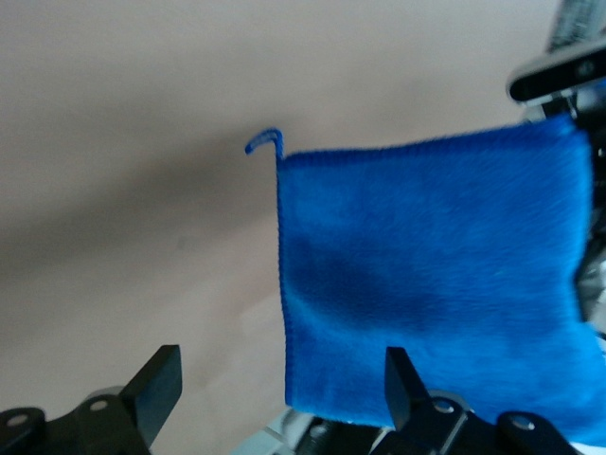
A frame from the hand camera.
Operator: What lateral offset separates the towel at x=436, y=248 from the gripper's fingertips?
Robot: right 6.8 centimetres
